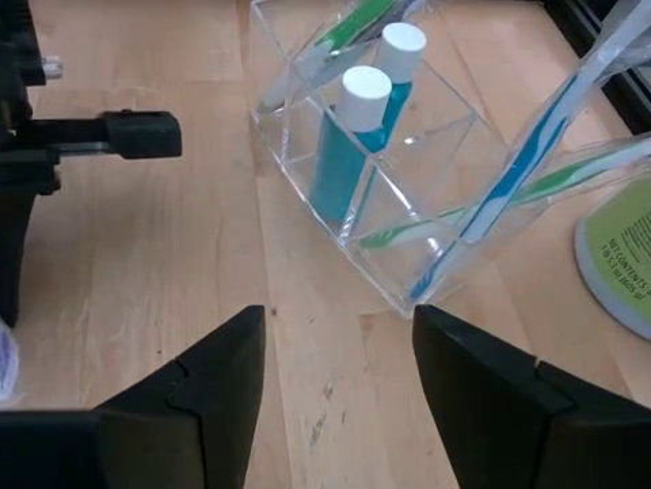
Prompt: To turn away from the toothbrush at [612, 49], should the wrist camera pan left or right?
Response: Left

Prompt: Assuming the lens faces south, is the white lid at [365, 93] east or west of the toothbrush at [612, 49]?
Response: East

